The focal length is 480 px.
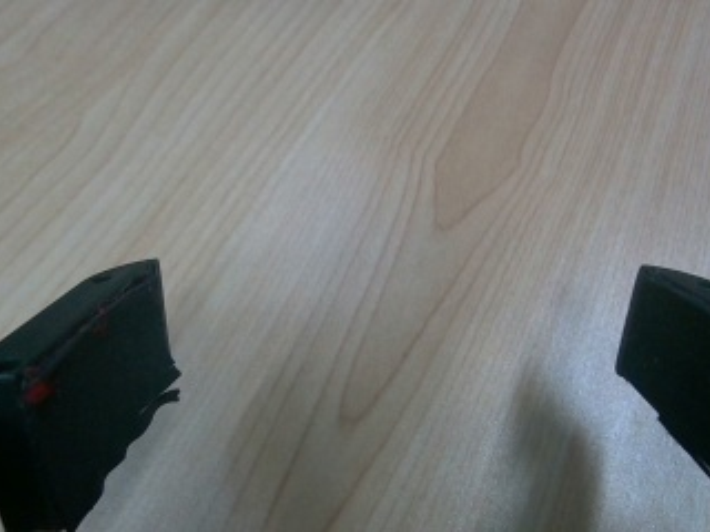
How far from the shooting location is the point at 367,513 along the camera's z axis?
4.02 inches

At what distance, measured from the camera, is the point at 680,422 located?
0.260 feet

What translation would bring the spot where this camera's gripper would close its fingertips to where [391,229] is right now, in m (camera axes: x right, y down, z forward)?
(0.002, -0.018, 0.023)

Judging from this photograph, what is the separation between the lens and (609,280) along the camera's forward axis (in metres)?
0.125

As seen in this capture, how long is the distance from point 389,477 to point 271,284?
0.187 ft

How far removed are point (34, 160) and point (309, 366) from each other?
0.396ft

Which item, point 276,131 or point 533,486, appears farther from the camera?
point 276,131

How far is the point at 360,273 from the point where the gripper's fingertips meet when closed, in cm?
1.9

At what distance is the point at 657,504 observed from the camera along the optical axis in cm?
10.0

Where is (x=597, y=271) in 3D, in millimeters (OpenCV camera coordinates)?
(63, 1, 126)

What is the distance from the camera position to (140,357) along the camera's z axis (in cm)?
8.0

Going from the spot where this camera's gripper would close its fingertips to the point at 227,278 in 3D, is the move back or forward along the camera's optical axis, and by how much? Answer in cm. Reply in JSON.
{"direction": "forward", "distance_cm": 1.9}

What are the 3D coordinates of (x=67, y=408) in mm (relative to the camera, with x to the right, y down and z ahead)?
(-38, 19, 63)

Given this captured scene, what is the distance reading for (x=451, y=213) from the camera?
0.452 feet

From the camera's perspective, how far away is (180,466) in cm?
10.9

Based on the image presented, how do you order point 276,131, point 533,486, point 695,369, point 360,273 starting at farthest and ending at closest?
point 276,131, point 360,273, point 533,486, point 695,369

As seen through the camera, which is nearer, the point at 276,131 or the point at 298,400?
the point at 298,400

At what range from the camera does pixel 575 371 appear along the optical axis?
0.114 metres

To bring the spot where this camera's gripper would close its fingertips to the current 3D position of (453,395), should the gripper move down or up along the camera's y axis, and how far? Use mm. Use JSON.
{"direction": "down", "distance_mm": 23}

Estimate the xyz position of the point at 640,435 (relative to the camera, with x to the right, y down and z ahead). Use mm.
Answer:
(63, 37, 106)

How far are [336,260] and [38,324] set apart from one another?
7.7 centimetres

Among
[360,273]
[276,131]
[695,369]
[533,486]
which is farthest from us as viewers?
[276,131]

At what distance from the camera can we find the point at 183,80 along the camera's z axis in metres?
0.173

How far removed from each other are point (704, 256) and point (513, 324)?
0.055 meters

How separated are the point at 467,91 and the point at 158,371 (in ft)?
0.426
